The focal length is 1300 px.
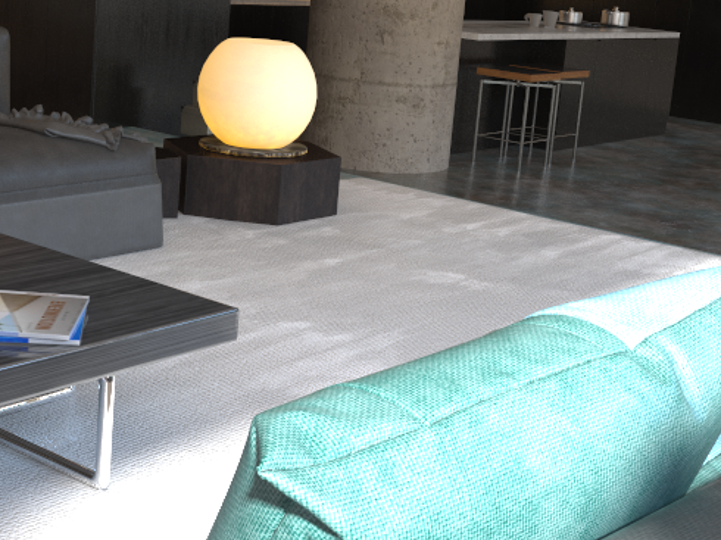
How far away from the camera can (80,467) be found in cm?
250

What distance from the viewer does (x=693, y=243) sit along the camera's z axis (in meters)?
7.44

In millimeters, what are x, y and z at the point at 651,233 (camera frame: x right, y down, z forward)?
(1690, -217, 7621)

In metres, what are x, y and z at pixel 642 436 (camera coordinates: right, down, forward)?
(0.20, 0.12, 0.93)

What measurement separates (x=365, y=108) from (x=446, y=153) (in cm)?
76

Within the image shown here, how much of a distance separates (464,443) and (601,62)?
10325 mm

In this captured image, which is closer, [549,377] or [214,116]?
[549,377]

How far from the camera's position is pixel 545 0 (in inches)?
565

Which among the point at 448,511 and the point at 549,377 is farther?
the point at 549,377

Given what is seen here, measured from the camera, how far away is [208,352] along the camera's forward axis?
10.9 feet

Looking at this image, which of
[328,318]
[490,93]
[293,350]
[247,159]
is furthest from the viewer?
[490,93]

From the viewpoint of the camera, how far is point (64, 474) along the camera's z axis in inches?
99.5

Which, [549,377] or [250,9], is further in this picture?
[250,9]

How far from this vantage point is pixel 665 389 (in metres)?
0.95

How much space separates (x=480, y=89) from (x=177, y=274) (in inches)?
228

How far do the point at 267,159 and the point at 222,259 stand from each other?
0.70 m

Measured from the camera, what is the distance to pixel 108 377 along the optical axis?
2.41 m

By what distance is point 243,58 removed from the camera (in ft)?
15.8

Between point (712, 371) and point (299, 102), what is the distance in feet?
13.1

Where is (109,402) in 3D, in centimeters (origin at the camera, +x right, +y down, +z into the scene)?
(-46, 24, 242)

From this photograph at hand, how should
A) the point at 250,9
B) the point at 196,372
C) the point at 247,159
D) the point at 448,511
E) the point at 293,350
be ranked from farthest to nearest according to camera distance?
the point at 250,9 → the point at 247,159 → the point at 293,350 → the point at 196,372 → the point at 448,511

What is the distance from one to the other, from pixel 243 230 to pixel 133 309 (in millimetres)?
2153

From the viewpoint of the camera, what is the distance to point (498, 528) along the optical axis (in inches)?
32.7
